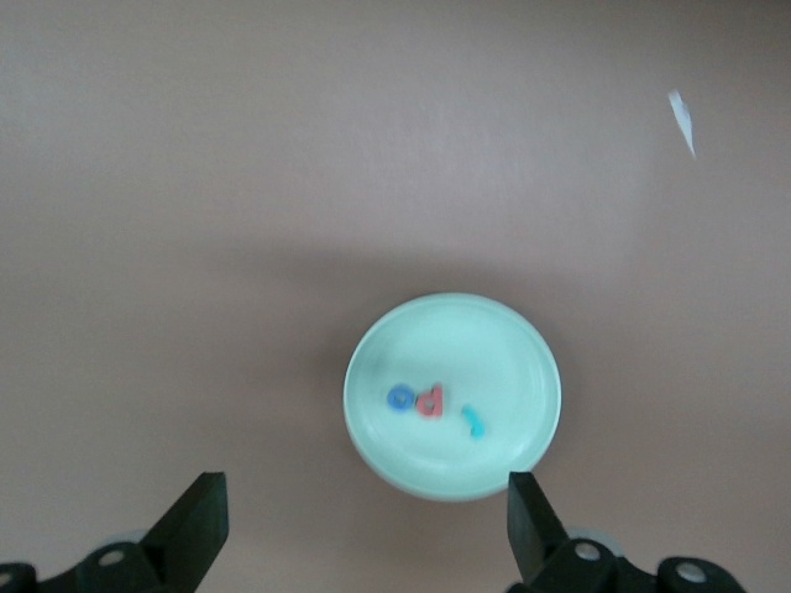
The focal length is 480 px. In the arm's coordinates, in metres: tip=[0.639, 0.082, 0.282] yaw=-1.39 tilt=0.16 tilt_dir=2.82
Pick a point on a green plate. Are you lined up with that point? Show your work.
Green plate: pixel (465, 346)
Spot straight below the gripper: (411, 303)
Gap right in the image ≈ 0.050 m
Gap up in the image ≈ -0.046 m
Image right, in the arm's axes = (cos(yaw), sin(yaw)) = (cos(-1.39), sin(-1.39)) = (0.180, -0.984)
Image up, in the arm's axes = (-sin(yaw), cos(yaw)) = (0.984, 0.180)
Move = gap right × image right + gap up × image up = 0.050 × (0.180, -0.984) + (-0.046) × (0.984, 0.180) = (-0.036, -0.057) m
Goal = tip + move = (0.639, 0.082) + (-0.036, -0.057) = (0.603, 0.025) m
Length of the move = √((-0.036)² + (-0.057)²) = 0.067 m
Lined up (within 0.02 m)? 0.067 ≥ 0.02, so no
